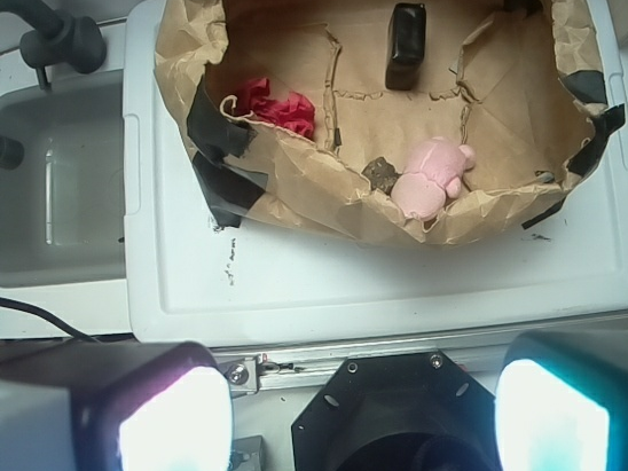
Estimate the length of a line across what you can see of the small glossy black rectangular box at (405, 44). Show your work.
True size ≈ 6.0 cm
Edge pixels: (402, 91), (409, 4)
Size in pixels = √((409 − 402)² + (91 − 4)²) = 87 px
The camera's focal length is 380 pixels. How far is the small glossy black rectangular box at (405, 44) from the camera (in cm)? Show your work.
Distance from the camera = focal length × true size ÷ size in pixels = 380 × 6.0 ÷ 87 = 26.2 cm
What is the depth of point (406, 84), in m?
0.290
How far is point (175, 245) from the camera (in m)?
0.290
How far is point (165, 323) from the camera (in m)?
0.284
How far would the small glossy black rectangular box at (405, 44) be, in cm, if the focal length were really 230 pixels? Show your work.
Distance from the camera = focal length × true size ÷ size in pixels = 230 × 6.0 ÷ 87 = 15.9 cm
